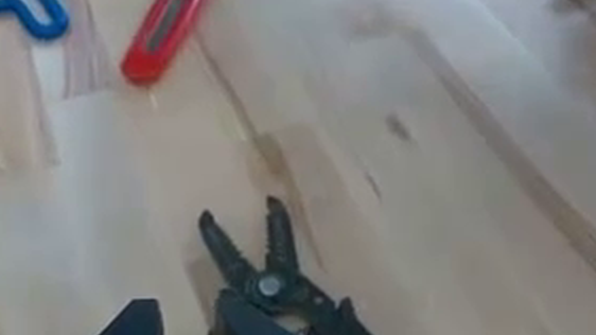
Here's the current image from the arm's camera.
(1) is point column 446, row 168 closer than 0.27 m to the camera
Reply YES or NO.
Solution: NO
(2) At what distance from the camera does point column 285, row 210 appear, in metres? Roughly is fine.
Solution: 0.34 m
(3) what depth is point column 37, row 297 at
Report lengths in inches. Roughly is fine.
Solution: 12 in
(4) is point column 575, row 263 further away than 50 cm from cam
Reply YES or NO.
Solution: NO
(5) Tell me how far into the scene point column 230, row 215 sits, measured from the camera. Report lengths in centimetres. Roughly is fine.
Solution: 34 cm
